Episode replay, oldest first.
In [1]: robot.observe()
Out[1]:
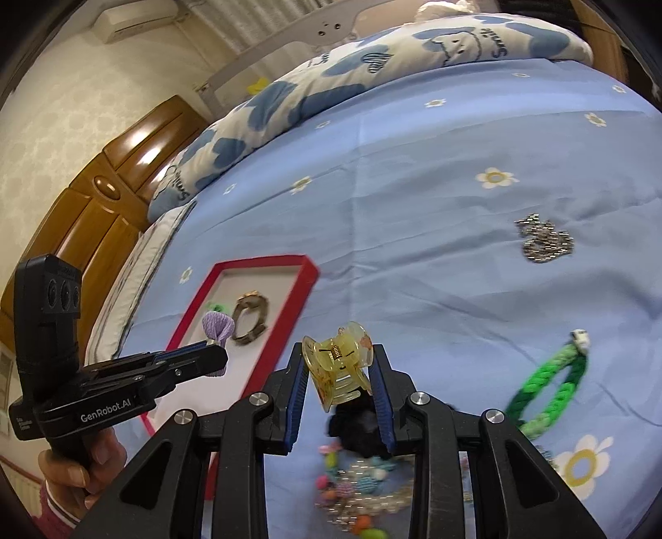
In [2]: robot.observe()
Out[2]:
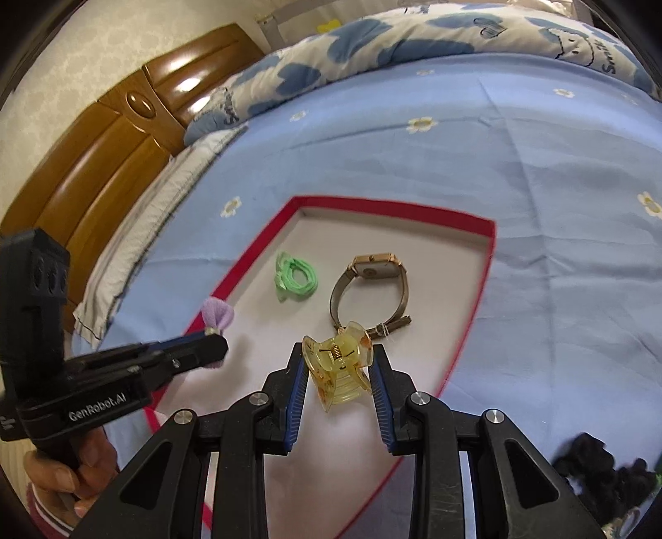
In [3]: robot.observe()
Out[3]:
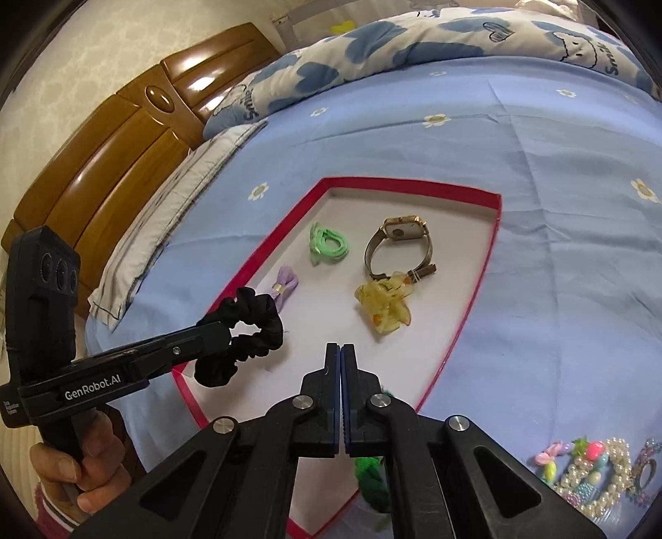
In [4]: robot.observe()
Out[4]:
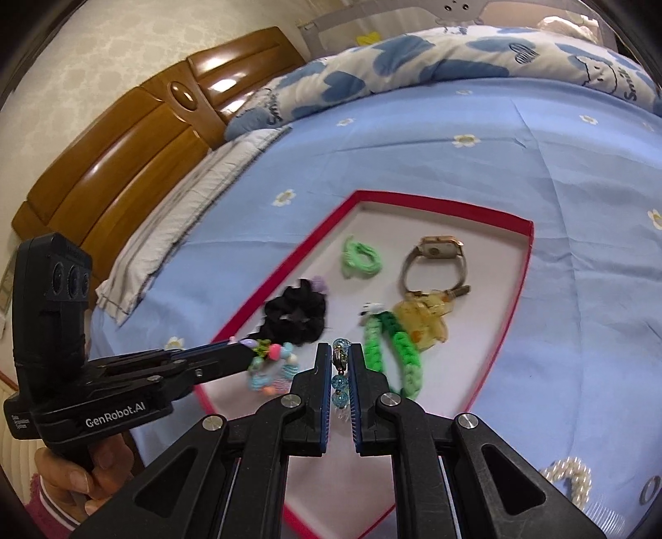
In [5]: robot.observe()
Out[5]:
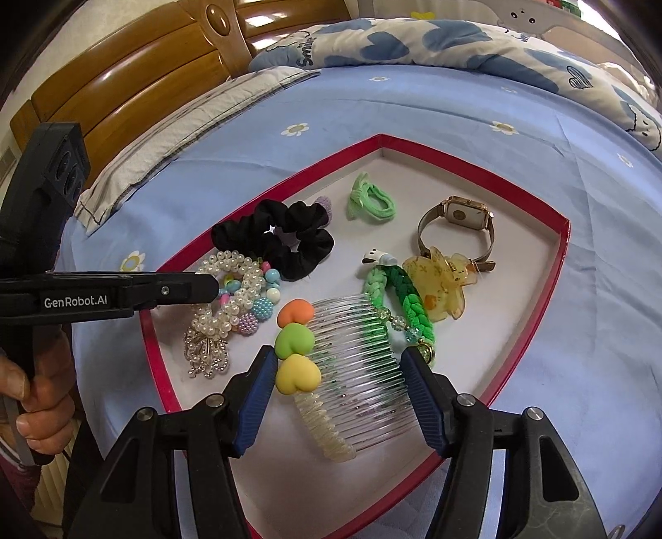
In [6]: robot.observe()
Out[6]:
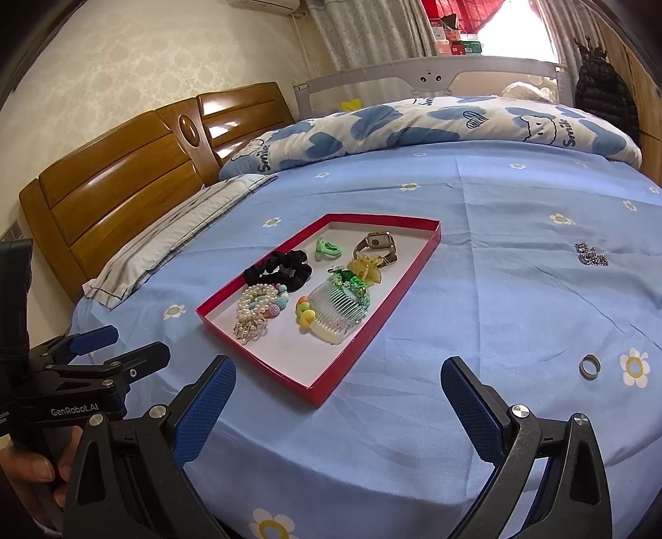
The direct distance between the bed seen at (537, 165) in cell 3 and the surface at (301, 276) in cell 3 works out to two hundred eighty-six millimetres.
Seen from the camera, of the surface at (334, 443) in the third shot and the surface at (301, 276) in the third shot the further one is the surface at (301, 276) in the third shot.
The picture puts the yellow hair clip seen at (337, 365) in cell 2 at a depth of one hundred thirteen millimetres.
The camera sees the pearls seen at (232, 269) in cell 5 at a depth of one hundred sixty-eight millimetres.
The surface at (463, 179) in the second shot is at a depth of two hundred nine millimetres.
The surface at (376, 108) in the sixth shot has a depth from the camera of eight hundred thirty-eight millimetres.
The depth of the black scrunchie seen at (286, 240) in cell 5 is one hundred sixty-eight millimetres.
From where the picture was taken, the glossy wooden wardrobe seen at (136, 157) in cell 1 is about nine hundred seventeen millimetres away.
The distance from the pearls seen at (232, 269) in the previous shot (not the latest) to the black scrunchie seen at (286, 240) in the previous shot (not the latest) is forty-three millimetres.
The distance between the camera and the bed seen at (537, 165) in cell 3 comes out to one hundred eighty-eight millimetres.
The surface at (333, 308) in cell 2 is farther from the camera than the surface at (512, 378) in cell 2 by seventy-two millimetres.
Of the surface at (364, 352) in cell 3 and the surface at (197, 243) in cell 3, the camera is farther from the surface at (197, 243) in cell 3.
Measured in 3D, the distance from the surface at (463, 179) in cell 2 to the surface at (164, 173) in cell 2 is nine hundred six millimetres.
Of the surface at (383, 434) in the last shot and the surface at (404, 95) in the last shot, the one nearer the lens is the surface at (383, 434) in the last shot.
